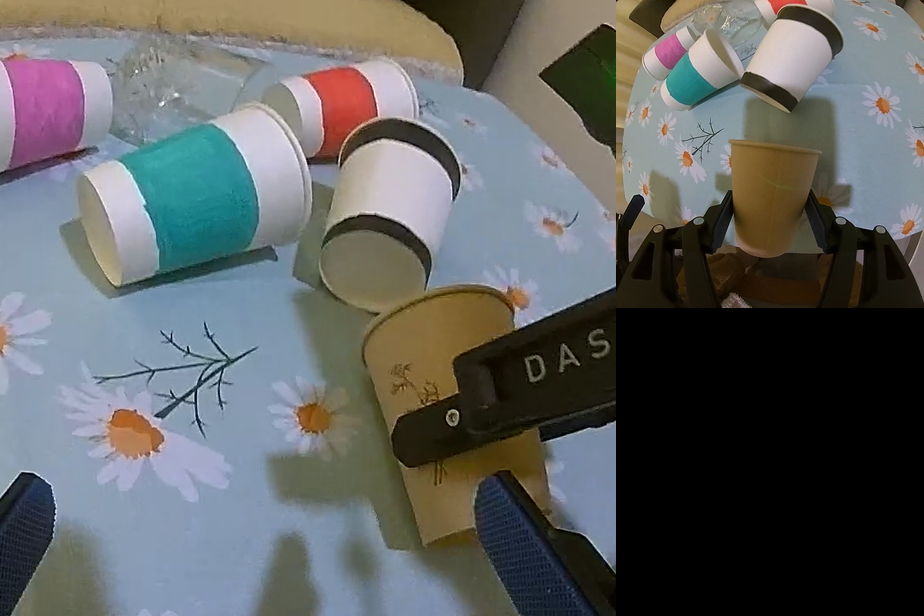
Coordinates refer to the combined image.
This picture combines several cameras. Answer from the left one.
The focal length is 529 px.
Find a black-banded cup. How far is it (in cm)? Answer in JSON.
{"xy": [390, 212], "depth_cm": 23.4}
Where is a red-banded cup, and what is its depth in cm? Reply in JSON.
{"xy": [341, 105], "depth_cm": 31.0}
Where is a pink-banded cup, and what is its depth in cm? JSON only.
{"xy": [22, 120], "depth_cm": 23.0}
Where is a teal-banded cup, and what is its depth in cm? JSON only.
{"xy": [194, 204], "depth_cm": 21.1}
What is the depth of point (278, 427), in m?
0.212
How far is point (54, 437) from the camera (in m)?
0.182
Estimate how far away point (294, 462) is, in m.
0.204
